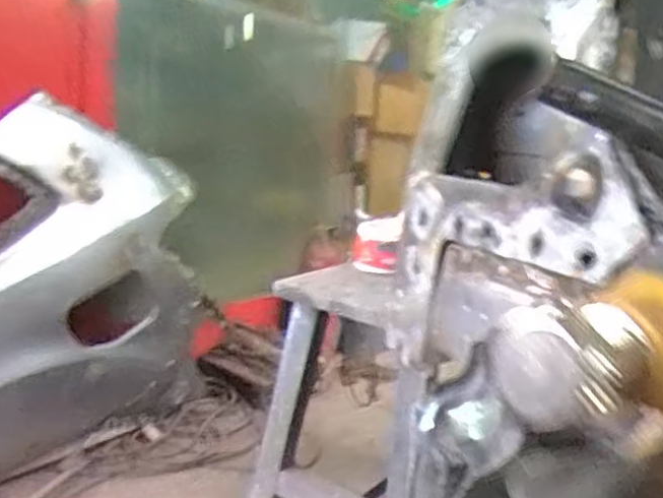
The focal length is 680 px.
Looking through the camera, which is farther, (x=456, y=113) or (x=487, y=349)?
(x=456, y=113)

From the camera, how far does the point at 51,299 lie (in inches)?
63.61

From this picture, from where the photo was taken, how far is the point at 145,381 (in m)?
1.735

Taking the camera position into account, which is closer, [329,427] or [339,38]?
[329,427]

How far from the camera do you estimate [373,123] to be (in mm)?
2628

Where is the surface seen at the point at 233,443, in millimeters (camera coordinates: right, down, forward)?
(-253, 503, 1743)

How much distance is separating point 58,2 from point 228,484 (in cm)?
124.1

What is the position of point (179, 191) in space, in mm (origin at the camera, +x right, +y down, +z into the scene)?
(-423, -159, 1908)

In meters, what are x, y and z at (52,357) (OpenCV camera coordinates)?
(-0.640, 0.249, 1.571)

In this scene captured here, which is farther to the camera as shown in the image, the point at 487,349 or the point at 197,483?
the point at 197,483

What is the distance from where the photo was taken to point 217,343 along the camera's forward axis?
78.85 inches

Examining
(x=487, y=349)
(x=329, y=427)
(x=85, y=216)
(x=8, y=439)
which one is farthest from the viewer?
(x=329, y=427)

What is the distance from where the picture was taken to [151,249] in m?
1.764

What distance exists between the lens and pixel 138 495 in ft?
4.965

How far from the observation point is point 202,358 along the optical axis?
1984 millimetres

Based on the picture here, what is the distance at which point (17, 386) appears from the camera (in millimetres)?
1527

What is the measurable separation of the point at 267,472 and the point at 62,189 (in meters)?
0.874

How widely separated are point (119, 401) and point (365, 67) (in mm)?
1646

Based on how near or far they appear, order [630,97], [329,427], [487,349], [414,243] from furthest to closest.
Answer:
1. [329,427]
2. [414,243]
3. [487,349]
4. [630,97]

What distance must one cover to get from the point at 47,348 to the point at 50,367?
48 millimetres

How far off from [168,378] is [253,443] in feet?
0.938

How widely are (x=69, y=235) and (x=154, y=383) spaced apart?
43.1cm

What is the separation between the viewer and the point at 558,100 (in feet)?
1.142
